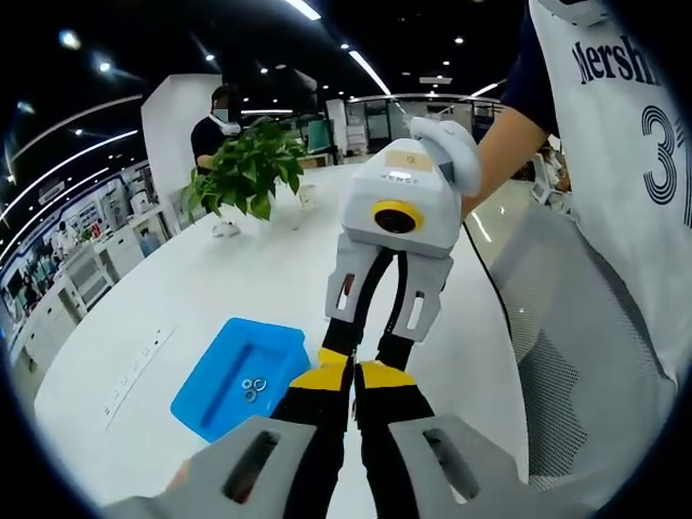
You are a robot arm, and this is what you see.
### dist the point at x=275, y=157 to the point at x=407, y=307?
A) 549 mm
B) 383 mm
A) 549 mm

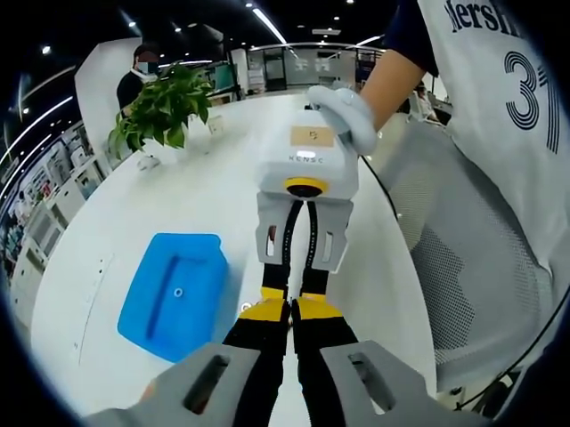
### dist the point at x=432, y=257 to the point at x=328, y=126?
A) 181 mm
B) 274 mm
C) 120 mm
D) 416 mm
B) 274 mm

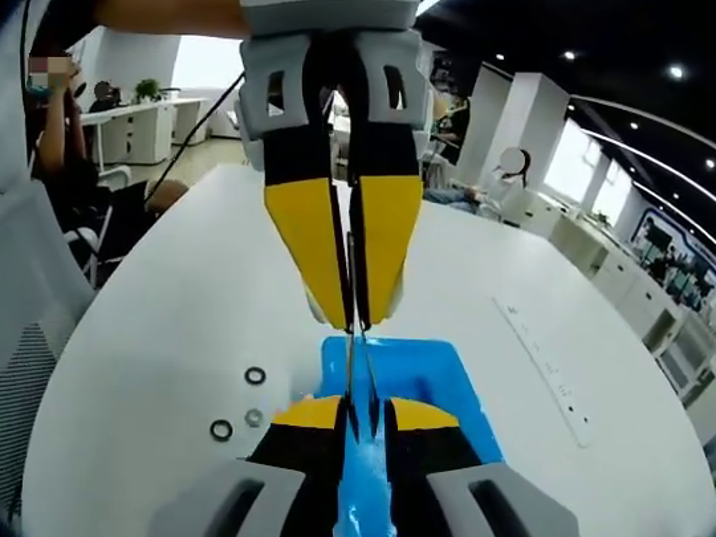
### dist the point at x=183, y=267 to the point at x=580, y=105?
A) 10844 mm
B) 5417 mm
B) 5417 mm

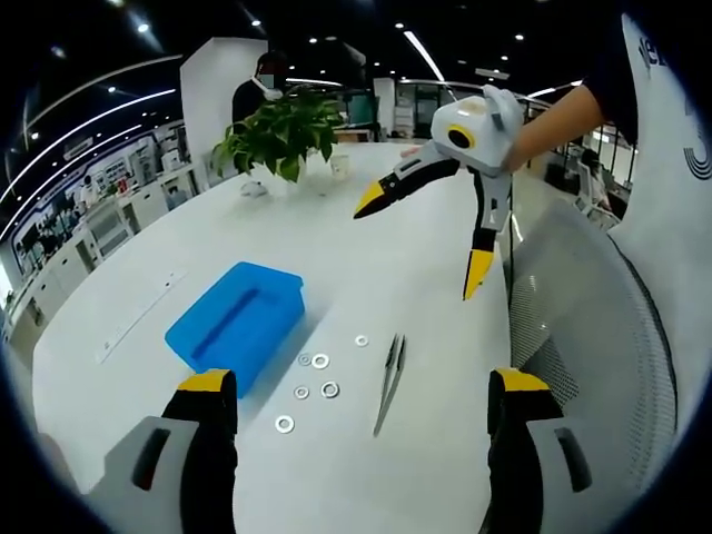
### dist the point at x=378, y=134 to the point at x=295, y=334?
A) 1255 mm
B) 2782 mm
C) 1869 mm
D) 4142 mm
C) 1869 mm

